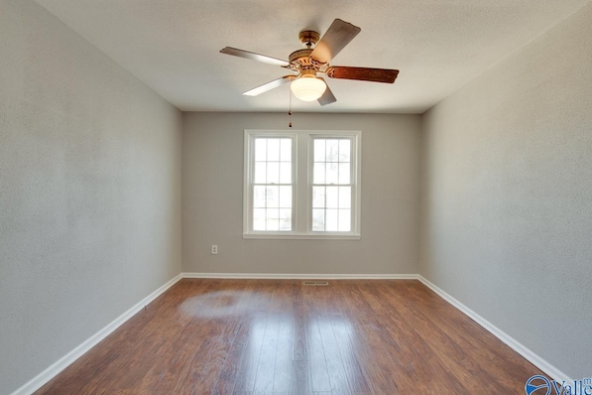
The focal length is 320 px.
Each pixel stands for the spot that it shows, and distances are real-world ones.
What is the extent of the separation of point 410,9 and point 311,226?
10.7 feet

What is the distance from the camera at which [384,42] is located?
253 centimetres

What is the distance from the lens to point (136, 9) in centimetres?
217

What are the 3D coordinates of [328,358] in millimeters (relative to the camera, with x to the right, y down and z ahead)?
(253, 1235, 2437)

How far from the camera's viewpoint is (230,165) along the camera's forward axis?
4.76 m

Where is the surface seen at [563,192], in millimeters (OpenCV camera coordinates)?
(1839, -37, 2140)

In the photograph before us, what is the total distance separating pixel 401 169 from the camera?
4764 millimetres

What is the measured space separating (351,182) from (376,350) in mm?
2727

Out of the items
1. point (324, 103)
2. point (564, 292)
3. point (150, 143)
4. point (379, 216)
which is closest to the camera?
point (564, 292)

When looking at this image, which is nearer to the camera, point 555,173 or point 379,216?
point 555,173

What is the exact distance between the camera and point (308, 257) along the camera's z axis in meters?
4.76

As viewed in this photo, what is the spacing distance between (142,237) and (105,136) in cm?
120

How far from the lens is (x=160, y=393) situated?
2030mm

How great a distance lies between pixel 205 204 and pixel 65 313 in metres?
2.51

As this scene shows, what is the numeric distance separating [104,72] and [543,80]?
11.8ft

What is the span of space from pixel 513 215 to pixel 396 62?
1685 millimetres

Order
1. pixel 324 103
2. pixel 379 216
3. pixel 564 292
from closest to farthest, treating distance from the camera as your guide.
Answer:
pixel 564 292
pixel 324 103
pixel 379 216

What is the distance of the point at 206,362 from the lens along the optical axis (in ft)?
7.83

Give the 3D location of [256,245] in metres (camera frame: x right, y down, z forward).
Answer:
(-0.58, 0.72, 4.76)

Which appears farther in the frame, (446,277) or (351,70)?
(446,277)

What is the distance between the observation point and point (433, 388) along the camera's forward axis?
2.05 metres

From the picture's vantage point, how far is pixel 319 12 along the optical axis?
2.13m

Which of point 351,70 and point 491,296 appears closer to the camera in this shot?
point 351,70
